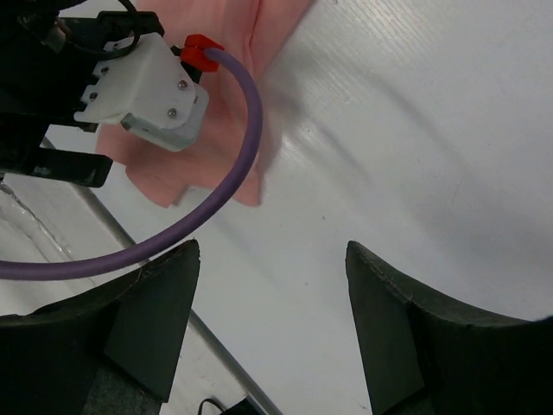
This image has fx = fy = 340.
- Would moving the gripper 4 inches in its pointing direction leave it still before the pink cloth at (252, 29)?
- Yes
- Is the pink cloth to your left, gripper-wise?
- Yes
